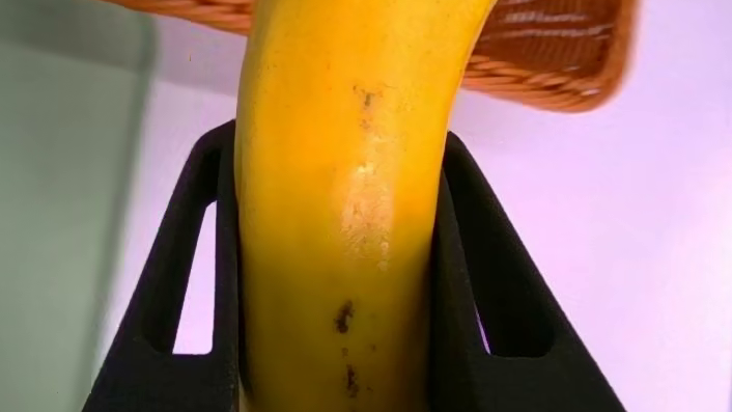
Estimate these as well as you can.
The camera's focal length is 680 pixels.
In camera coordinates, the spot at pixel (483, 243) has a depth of 9.9 centimeters.
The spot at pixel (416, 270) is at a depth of 9.1 centimeters.
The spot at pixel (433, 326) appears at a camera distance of 9.2 centimeters.
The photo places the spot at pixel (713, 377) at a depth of 46.3 centimeters.
